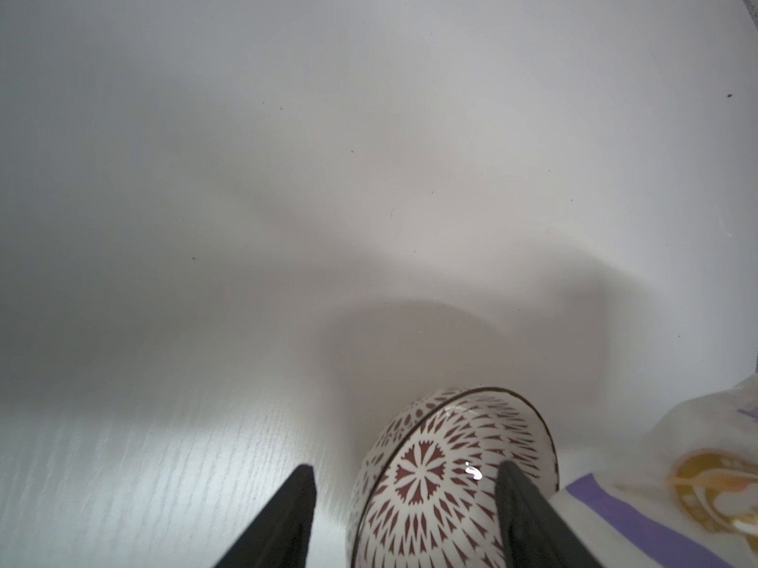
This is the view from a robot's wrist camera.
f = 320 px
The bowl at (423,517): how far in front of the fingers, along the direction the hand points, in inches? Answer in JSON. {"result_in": 1.4}
